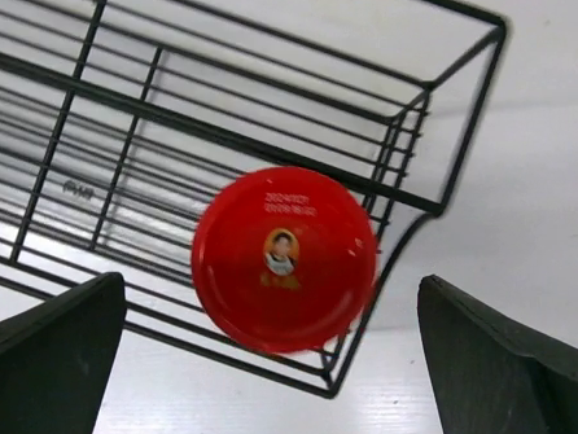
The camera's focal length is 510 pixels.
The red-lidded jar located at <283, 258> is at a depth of eighteen centimetres.
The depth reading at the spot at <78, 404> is twelve centimetres.
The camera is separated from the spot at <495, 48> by twenty centimetres.
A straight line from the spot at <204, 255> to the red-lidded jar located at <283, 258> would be three centimetres long.
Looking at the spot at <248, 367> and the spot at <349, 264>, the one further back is the spot at <248, 367>.
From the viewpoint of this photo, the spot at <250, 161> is forty-five centimetres away.
